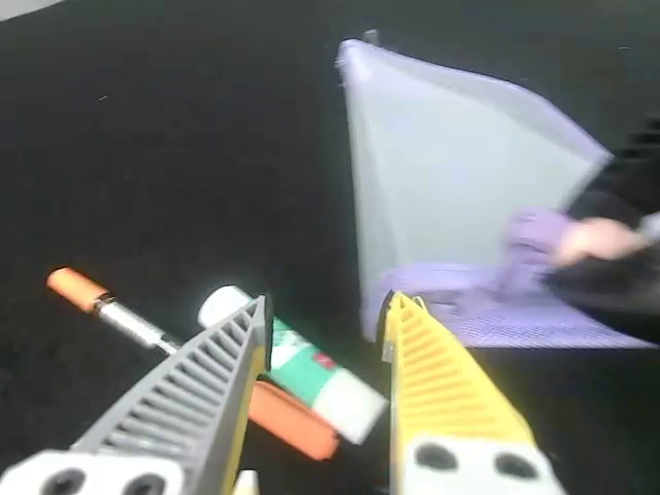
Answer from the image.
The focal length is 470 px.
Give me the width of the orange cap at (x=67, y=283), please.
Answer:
1.2cm
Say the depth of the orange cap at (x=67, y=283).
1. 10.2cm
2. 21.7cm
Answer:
2
